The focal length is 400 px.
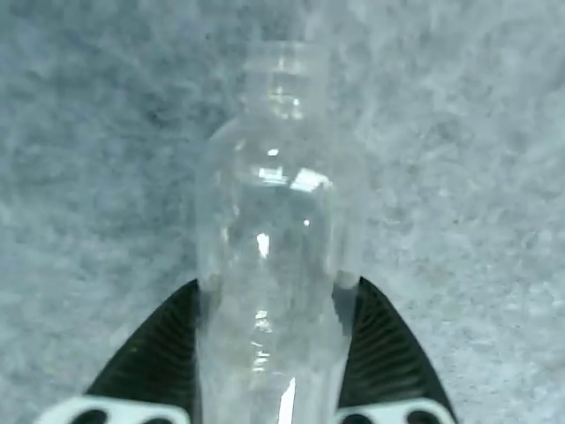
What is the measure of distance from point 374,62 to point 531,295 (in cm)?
9.1

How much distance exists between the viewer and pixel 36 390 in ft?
0.467

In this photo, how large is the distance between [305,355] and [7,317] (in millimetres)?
99

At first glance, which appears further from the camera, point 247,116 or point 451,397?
point 451,397

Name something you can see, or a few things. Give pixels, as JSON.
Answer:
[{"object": "clear bottle", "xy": [269, 203]}]

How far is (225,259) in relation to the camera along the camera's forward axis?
0.117 metres

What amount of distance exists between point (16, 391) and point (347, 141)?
0.479 ft

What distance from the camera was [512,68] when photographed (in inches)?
4.17

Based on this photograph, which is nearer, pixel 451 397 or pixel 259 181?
pixel 259 181

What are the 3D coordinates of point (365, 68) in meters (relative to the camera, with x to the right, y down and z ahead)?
(0.019, -0.038, 0.105)

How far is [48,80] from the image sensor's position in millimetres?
105

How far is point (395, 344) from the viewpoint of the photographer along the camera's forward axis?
93 mm

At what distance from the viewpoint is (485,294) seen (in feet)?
0.426

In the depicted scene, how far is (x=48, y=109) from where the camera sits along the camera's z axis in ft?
0.354

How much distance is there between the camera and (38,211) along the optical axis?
0.118m

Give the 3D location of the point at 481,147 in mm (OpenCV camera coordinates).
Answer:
(54, -18, 113)

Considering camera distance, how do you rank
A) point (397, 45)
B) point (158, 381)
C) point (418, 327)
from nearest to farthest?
point (158, 381)
point (397, 45)
point (418, 327)

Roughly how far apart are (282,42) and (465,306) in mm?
100
